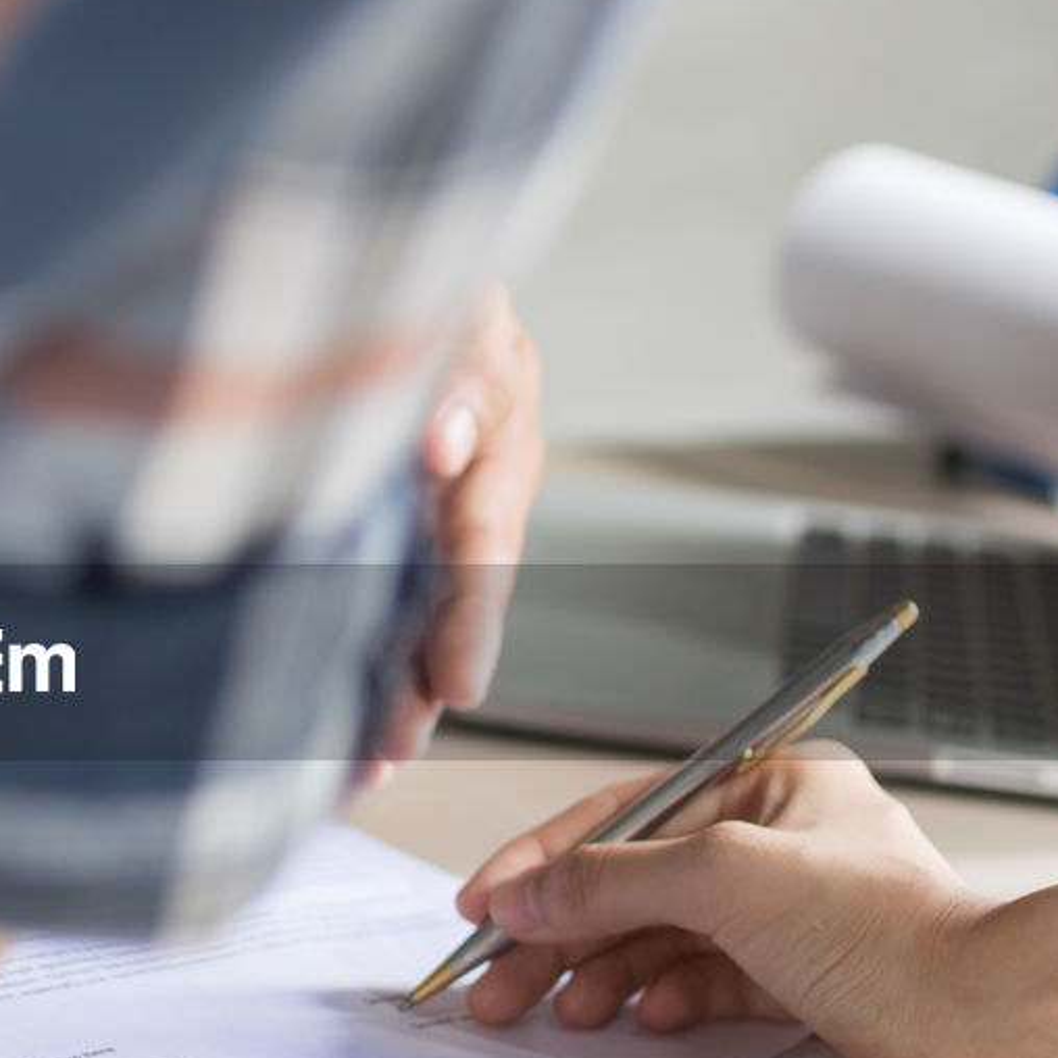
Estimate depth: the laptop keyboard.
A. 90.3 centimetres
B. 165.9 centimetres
A.
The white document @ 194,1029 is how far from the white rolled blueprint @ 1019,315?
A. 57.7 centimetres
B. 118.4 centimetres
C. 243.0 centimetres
A.
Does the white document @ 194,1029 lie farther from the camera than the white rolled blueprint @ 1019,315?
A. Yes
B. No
B.
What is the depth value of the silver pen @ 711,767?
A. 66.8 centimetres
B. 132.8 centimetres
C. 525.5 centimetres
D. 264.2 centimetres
A.
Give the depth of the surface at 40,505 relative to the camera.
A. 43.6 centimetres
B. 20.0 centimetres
A.
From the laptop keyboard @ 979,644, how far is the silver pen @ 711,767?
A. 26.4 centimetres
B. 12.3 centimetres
A.
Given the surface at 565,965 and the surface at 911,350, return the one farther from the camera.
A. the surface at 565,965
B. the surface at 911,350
B.
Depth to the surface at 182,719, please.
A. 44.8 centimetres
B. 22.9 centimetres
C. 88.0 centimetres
A.
